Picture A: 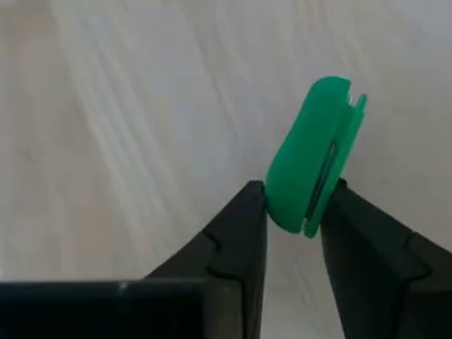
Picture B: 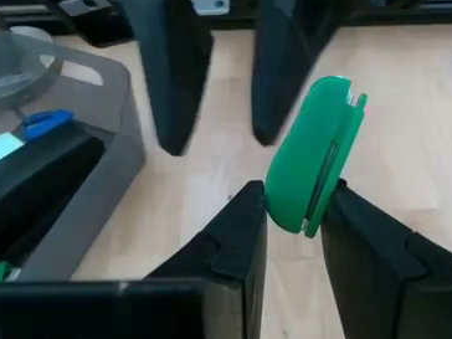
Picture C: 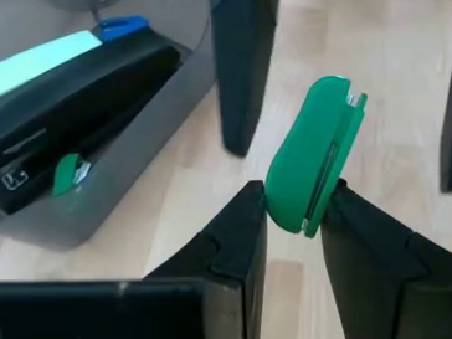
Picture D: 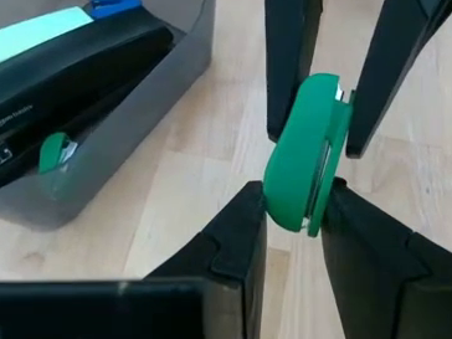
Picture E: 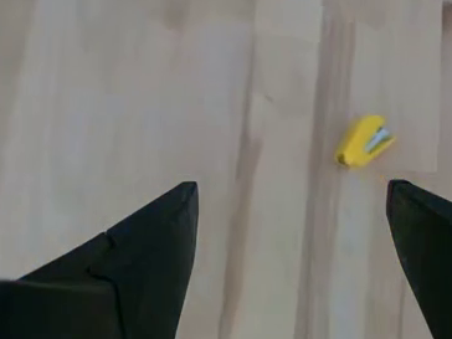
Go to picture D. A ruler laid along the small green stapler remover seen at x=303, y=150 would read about 3.7 cm.
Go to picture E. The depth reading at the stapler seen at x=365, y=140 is 25.8 cm.
